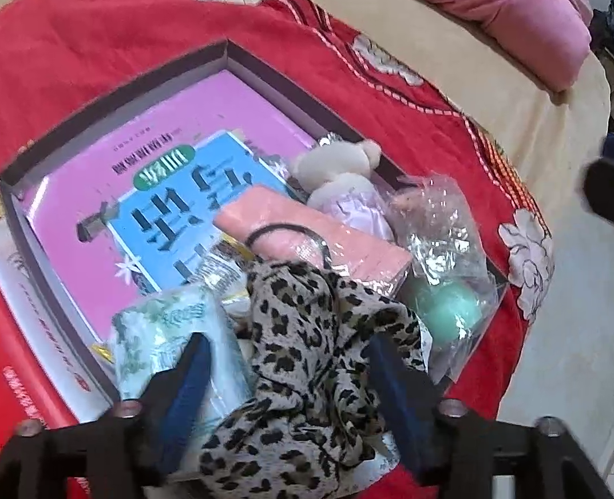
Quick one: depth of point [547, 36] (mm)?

Approx. 356 mm.

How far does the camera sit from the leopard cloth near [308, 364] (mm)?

Approx. 116 mm.

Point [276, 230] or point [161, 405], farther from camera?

Point [276, 230].

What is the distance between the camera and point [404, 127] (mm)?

Approx. 289 mm.

